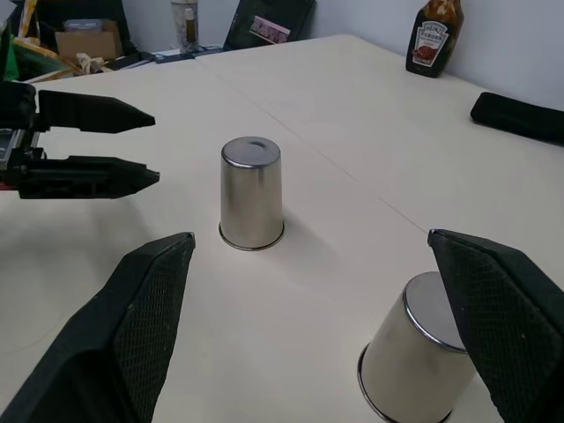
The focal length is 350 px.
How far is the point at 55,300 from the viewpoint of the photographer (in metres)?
0.25

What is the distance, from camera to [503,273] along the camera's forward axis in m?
0.07

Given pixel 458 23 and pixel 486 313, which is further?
pixel 458 23

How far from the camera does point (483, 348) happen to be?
77mm

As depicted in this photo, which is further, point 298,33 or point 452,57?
point 298,33

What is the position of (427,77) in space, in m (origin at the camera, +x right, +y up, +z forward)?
(0.291, 0.263, 0.669)

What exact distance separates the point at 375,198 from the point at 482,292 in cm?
29.9

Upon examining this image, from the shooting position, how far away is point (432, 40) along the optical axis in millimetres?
640

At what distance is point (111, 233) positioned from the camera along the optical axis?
11.98 inches

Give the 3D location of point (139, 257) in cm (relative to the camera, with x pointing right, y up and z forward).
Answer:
(-3.1, -1.0, 7.6)

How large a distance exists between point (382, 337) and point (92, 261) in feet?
0.74

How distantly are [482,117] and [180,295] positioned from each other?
569mm

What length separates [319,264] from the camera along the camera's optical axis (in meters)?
0.29

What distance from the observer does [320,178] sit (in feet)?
1.28

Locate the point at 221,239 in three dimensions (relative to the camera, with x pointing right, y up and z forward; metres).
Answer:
(-0.050, -0.024, 0.310)

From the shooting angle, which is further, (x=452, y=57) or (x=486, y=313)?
(x=452, y=57)

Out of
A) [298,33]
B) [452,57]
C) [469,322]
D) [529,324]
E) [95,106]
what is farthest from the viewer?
[298,33]

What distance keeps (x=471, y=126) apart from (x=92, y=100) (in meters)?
0.50

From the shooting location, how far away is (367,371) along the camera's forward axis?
21.7cm

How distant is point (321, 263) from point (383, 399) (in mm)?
117

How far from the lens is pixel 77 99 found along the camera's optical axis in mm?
256

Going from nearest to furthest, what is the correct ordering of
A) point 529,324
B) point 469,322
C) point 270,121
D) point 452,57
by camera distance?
point 529,324 < point 469,322 < point 270,121 < point 452,57

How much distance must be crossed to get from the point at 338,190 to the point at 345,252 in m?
0.09
